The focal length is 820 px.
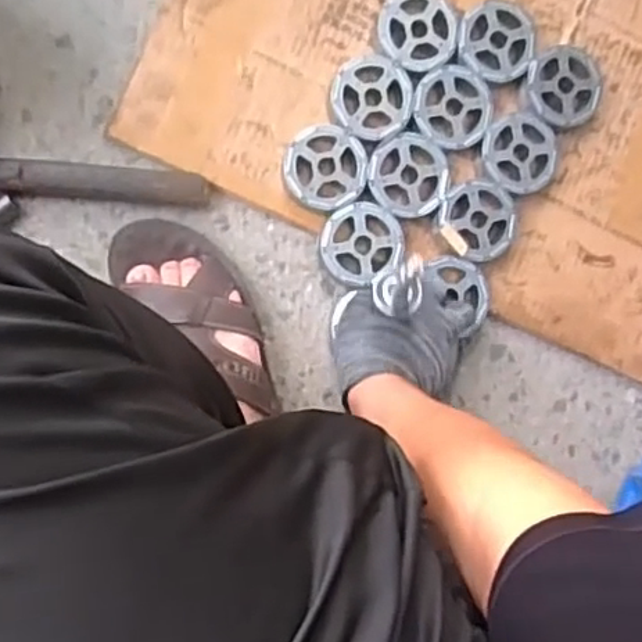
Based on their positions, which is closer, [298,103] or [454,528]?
[454,528]

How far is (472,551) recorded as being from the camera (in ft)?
1.410

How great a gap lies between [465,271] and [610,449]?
248 mm

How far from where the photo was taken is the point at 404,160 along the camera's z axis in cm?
77.2

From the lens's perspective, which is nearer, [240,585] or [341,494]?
[240,585]

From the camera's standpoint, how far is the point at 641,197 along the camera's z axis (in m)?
0.840

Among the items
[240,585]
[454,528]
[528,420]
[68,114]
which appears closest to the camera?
[240,585]

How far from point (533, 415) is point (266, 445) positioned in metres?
0.509

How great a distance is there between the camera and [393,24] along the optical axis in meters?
0.766

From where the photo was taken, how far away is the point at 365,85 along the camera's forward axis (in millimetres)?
762

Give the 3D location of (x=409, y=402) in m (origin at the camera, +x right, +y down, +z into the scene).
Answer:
(0.065, 0.060, 0.607)

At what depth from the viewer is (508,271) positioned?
81.3cm

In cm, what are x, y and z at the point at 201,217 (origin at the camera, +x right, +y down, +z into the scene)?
(-11.0, -9.6, 76.0)

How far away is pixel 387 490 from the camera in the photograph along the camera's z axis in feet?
1.378

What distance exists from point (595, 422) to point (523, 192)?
24.6 centimetres

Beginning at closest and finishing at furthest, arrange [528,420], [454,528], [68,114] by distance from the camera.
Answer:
[454,528]
[68,114]
[528,420]

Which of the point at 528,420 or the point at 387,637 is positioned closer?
the point at 387,637

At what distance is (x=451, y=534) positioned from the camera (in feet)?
1.461

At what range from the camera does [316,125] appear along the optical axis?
29.89 inches

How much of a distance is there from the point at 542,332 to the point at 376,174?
234 millimetres

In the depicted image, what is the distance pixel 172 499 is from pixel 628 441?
648 mm

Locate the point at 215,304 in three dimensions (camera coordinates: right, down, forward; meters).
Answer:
(-0.093, -0.015, 0.720)

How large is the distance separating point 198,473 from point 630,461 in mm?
637
